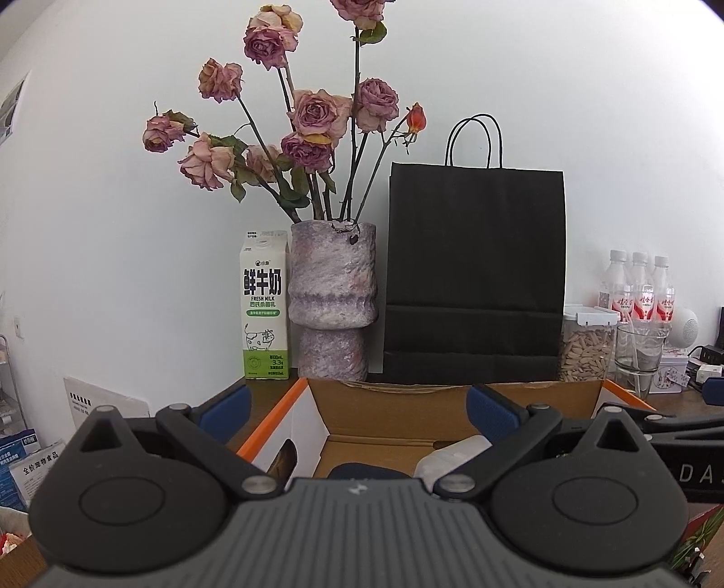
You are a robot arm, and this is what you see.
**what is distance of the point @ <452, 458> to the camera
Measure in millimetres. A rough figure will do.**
208

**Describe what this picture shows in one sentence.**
Behind a robot gripper's black fingers is an open cardboard box, with a vase of dusky pink flowers, a milk carton, a black paper bag, a clear jar and some bottles standing against a white wall.

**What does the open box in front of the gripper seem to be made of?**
It seems to be made of cardboard.

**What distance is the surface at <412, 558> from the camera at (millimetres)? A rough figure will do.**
40

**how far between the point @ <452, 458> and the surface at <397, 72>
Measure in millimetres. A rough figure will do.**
611

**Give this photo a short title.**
Gripper facing a cluttered tabletop

